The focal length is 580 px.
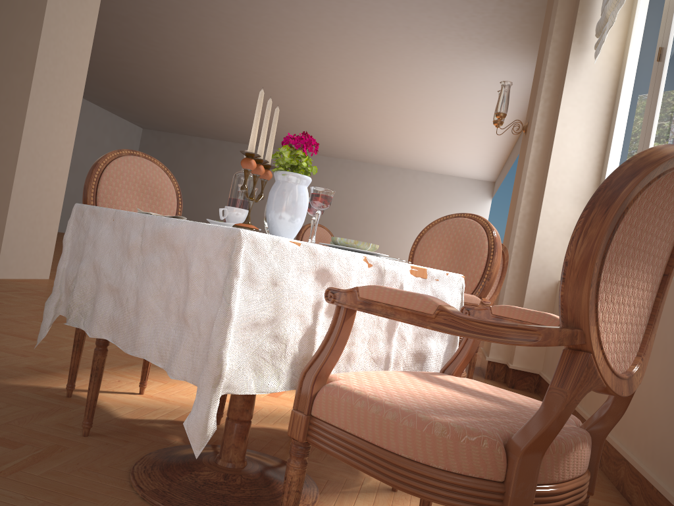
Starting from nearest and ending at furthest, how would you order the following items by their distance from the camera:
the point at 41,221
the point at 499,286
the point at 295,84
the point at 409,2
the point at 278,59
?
the point at 499,286, the point at 41,221, the point at 409,2, the point at 278,59, the point at 295,84

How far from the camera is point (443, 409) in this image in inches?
39.9

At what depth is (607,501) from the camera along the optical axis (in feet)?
6.70

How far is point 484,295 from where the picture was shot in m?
2.13

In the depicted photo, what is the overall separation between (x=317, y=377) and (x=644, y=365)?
1.91ft

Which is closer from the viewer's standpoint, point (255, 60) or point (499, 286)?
point (499, 286)

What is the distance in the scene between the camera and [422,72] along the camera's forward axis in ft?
32.0

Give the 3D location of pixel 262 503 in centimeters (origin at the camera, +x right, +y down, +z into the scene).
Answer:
(-19, 61, 145)

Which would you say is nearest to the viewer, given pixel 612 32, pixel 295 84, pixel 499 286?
pixel 499 286

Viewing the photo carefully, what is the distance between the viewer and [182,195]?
2023 cm

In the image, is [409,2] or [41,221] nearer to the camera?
[41,221]

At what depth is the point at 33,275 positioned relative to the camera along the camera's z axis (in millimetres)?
5214

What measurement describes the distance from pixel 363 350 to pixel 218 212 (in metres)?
19.2

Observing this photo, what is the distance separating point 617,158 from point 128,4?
8.14m

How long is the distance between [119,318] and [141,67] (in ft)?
41.5

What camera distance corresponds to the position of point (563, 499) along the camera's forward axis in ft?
3.17

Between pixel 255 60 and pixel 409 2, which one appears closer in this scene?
pixel 409 2

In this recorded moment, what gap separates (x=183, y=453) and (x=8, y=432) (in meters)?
0.50

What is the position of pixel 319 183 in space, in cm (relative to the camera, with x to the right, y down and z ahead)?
(-58, -254, 1937)

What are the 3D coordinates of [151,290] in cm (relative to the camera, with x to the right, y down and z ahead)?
(-39, 6, 123)

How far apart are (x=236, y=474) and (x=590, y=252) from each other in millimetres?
1096

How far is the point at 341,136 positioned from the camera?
1579 cm

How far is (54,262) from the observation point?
284 inches
